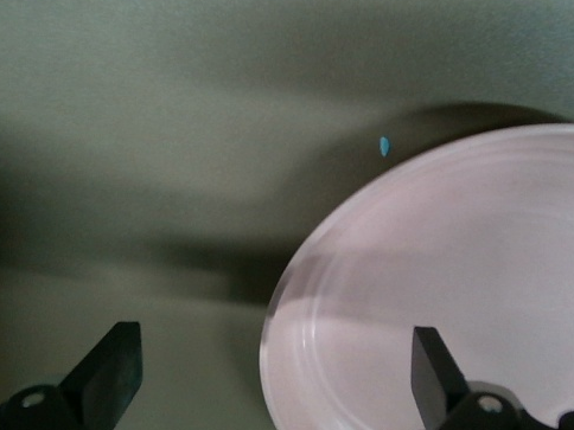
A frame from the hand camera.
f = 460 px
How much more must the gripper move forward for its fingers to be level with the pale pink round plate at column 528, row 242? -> 2.2 cm
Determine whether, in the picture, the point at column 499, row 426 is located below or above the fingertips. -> Below
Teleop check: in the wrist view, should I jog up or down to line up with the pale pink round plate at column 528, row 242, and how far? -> Up 3.4 cm
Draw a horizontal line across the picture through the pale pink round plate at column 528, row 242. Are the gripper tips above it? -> No
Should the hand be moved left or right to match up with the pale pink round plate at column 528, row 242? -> Right
